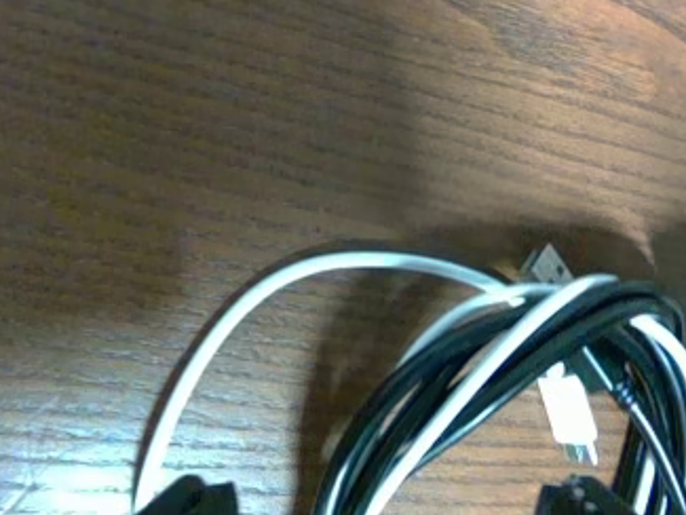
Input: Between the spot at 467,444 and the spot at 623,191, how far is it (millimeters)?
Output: Around 71 millimeters, point to point.
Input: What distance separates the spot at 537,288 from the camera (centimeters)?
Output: About 14 centimeters.
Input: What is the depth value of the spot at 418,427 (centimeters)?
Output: The spot at 418,427 sits about 13 centimeters away.
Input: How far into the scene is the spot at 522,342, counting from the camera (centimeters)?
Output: Looks like 13 centimeters.
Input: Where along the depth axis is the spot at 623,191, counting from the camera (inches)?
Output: It's 6 inches away.
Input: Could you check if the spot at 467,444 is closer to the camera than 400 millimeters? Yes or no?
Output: Yes.
